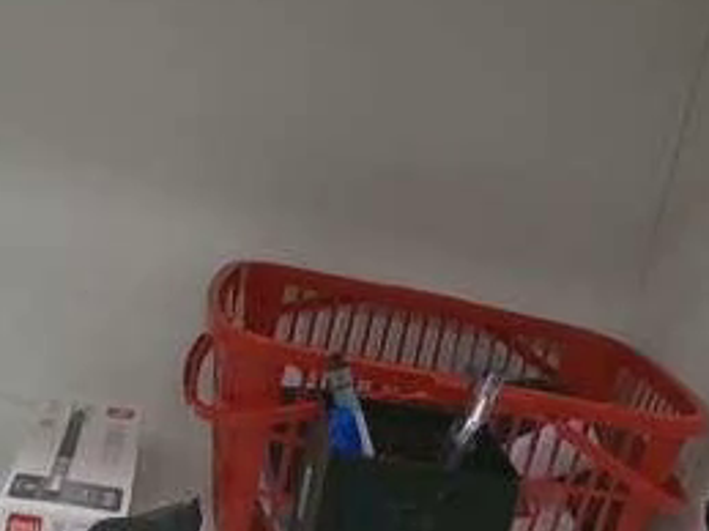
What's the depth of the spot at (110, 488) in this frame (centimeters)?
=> 47.6 centimeters.
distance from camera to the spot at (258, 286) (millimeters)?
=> 576 millimeters.
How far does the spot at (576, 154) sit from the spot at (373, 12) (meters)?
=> 0.136 meters.
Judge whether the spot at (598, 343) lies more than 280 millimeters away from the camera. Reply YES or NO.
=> YES.
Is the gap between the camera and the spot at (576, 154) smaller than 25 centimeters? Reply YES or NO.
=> NO.
